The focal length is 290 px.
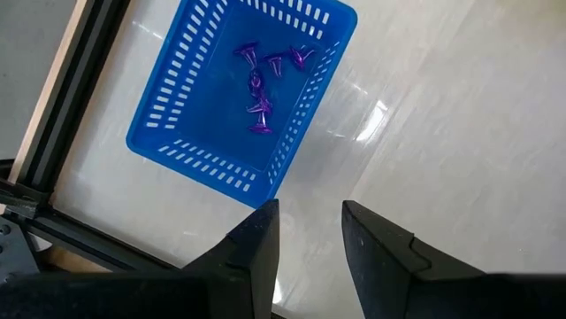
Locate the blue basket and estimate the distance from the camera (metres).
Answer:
[243,89], 0.247 metres

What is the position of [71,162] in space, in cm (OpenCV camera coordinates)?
(-20.0, 0.0, 26.5)

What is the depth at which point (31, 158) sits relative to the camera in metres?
0.250

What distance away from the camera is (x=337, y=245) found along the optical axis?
0.270m

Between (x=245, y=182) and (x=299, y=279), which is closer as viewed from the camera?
(x=245, y=182)

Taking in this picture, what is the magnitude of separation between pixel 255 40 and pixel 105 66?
136 millimetres

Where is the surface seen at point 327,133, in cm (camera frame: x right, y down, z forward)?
(3.8, -2.6, 25.6)

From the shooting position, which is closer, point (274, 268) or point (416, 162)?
point (274, 268)

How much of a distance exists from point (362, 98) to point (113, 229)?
26.2 centimetres

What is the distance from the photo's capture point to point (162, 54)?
0.192 metres

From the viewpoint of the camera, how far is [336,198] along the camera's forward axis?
0.866ft

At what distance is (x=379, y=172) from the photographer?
0.260 meters

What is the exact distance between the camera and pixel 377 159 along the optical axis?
25.8cm

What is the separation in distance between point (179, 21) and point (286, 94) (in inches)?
3.87

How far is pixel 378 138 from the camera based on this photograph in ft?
0.840

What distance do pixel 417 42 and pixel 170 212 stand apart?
0.269m

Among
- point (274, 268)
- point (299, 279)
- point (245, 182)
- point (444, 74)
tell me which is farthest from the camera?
point (299, 279)

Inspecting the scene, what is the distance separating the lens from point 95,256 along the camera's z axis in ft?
0.834
